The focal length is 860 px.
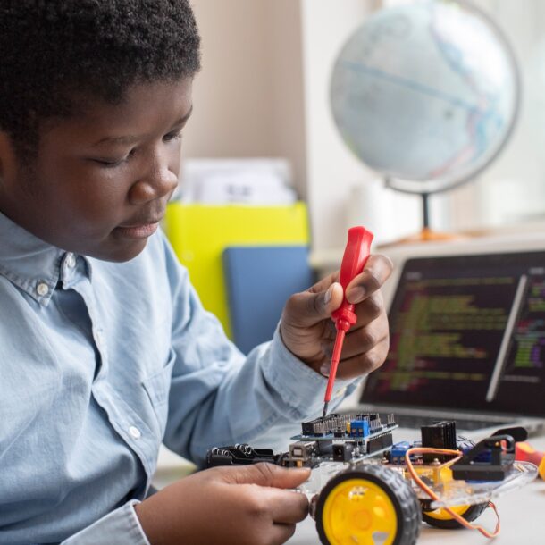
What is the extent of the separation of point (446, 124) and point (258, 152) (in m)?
0.95

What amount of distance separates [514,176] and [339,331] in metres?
1.50

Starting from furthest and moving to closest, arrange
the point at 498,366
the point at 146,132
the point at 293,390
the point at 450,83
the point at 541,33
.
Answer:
the point at 541,33, the point at 450,83, the point at 498,366, the point at 293,390, the point at 146,132

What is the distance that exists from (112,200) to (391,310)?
74cm

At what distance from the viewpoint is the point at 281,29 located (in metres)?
2.30

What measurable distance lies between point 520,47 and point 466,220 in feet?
1.42

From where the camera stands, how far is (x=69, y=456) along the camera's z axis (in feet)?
2.39

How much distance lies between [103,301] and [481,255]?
63 centimetres

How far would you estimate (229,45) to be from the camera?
2.36m

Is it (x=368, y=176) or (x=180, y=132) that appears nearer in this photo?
(x=180, y=132)

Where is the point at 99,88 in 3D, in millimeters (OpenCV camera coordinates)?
(-124, -132, 619)

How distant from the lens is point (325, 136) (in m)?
2.20

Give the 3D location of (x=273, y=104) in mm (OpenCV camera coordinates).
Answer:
(4, -470, 2402)

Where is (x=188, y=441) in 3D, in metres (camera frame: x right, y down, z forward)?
(-0.10, 0.20, 1.00)

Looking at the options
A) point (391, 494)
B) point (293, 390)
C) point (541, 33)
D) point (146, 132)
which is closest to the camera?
point (391, 494)

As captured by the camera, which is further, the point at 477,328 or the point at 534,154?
the point at 534,154

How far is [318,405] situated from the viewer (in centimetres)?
88

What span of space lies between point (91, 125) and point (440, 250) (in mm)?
900

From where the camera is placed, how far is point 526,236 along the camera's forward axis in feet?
4.47

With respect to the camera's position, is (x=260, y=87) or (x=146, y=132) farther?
(x=260, y=87)

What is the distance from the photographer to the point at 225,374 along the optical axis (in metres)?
1.02

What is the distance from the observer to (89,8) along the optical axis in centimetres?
61

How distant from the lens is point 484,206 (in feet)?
6.95
